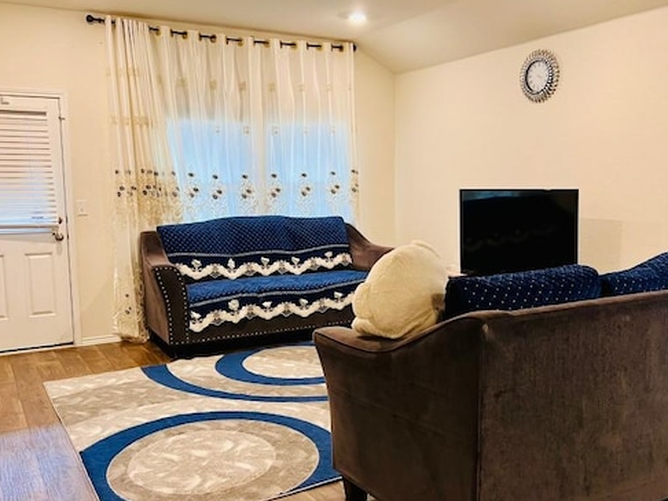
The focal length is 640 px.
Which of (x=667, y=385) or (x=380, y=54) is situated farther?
(x=380, y=54)

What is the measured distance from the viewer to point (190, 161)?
547 cm

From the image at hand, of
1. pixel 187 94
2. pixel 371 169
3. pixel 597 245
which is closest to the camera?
pixel 597 245

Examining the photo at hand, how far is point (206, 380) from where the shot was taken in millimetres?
4162

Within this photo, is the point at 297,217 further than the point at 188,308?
Yes

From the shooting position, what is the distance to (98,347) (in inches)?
201

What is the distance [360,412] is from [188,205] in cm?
353

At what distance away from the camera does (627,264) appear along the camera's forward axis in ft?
14.0

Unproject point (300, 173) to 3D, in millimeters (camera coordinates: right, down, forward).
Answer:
(-312, -711, 5984)

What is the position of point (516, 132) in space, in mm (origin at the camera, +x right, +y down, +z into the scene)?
(1446, -937, 5130)

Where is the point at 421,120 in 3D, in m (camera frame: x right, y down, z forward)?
(0.84, -1.25, 6.20)

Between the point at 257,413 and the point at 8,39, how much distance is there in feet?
11.2

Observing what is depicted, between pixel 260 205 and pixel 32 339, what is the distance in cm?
218

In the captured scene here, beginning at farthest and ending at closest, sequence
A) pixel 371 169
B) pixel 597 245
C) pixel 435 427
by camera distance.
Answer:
1. pixel 371 169
2. pixel 597 245
3. pixel 435 427

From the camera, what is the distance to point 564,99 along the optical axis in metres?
4.70

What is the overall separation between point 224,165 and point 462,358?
414cm

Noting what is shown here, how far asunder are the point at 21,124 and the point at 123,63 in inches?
35.5

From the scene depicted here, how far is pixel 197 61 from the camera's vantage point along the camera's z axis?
5460mm

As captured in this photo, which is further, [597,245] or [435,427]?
[597,245]

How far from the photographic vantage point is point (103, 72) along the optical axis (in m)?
5.15

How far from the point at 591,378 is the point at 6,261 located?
4408 mm

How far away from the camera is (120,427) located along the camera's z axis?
3395 millimetres

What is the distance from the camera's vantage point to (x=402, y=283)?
2.11m
